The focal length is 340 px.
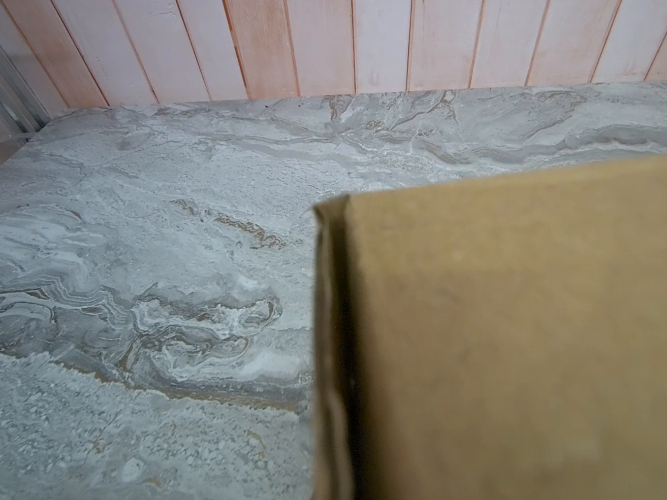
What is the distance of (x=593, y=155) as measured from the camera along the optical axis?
0.302 meters

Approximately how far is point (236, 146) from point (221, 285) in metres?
0.171

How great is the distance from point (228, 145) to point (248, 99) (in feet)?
0.316

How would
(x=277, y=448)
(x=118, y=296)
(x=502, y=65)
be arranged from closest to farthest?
(x=277, y=448), (x=118, y=296), (x=502, y=65)

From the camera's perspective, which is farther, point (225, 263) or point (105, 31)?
point (105, 31)

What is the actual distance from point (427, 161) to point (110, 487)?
30.9cm

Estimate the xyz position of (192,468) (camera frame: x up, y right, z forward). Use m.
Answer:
(-0.104, -0.071, 0.183)

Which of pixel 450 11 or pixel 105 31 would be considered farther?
pixel 105 31

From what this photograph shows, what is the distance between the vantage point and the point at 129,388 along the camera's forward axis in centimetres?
21.5

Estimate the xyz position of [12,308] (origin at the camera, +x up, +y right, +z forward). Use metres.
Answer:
(-0.039, -0.227, 0.263)

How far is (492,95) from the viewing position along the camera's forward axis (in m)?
0.386

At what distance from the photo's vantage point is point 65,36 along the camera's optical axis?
0.413m

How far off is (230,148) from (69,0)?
236 millimetres

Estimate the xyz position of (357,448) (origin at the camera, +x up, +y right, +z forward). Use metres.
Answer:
(-0.043, 0.006, 0.080)

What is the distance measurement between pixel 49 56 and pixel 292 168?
0.346m

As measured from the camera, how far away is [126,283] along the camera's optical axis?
10.46 inches

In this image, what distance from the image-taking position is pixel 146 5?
0.383 m

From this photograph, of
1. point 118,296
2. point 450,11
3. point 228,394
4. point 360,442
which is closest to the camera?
point 360,442

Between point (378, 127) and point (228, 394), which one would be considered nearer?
point (228, 394)

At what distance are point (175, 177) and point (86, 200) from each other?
3.13 inches

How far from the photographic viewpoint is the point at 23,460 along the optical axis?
7.74 inches

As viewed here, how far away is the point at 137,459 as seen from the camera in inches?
7.46

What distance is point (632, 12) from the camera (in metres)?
0.342
